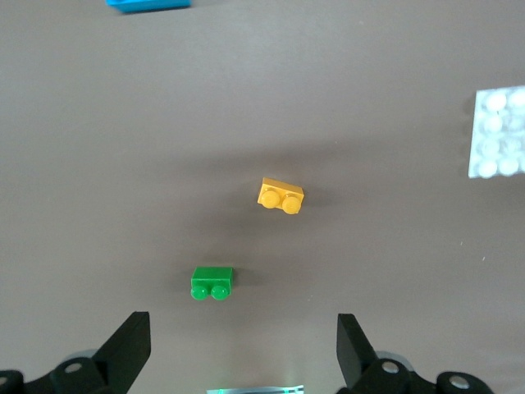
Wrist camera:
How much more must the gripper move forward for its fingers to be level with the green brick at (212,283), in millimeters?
332 mm

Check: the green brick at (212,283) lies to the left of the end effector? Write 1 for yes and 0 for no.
1

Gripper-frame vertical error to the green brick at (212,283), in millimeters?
down by 99 mm

